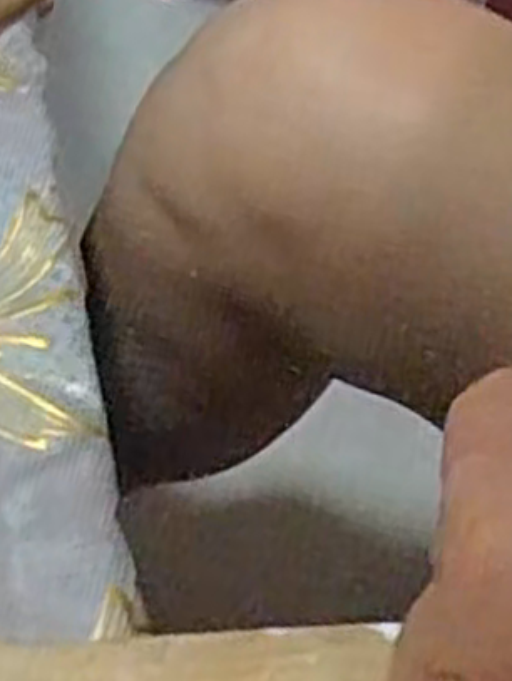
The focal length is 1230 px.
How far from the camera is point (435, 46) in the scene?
367mm

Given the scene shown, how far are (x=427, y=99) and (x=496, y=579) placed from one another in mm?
199

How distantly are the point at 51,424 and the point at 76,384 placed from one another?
13 millimetres

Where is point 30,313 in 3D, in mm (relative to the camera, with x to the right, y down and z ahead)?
(-65, -8, 353)

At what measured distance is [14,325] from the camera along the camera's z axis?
351 millimetres

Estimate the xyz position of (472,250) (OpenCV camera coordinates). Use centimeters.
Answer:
(6.4, -2.7, 37.3)

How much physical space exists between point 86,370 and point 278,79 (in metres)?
0.101

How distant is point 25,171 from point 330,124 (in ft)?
0.307

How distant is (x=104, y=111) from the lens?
1063 millimetres

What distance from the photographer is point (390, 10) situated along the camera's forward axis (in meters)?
0.370

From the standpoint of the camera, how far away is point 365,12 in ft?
1.205

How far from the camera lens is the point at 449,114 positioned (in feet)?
1.197

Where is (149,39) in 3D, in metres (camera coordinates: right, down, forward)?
(-0.089, -0.255, 1.017)

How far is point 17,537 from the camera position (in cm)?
32.4

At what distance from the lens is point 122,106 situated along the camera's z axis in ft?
3.491

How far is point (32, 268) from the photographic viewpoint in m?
0.358

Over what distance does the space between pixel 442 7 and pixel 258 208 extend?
0.278ft
